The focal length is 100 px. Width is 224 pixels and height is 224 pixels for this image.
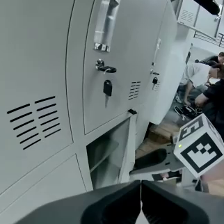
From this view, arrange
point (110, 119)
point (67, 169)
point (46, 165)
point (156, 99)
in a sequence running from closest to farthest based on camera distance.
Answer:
point (46, 165)
point (67, 169)
point (110, 119)
point (156, 99)

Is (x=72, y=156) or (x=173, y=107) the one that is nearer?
(x=72, y=156)

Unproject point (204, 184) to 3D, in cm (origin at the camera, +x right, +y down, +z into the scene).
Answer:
(18.8, 15.1, 13.0)

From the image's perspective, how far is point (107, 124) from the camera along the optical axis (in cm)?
29.4

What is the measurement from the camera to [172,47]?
0.51 m

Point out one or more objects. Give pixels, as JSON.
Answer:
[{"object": "ajar door", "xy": [129, 150]}]

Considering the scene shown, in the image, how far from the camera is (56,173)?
7.31 inches

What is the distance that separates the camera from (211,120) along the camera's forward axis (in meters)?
0.52

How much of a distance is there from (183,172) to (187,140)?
2.38 inches

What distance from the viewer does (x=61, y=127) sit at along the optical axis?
0.579 ft

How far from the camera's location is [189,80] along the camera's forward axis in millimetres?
1162

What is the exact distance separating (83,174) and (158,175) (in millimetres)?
208

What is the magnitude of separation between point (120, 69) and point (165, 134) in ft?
2.46

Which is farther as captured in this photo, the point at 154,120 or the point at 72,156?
the point at 154,120

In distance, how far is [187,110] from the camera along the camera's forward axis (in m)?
0.94

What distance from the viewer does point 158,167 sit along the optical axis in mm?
165

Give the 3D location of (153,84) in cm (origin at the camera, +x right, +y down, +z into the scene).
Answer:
(19.9, -14.2, 49.2)

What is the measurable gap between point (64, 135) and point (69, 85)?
86 mm
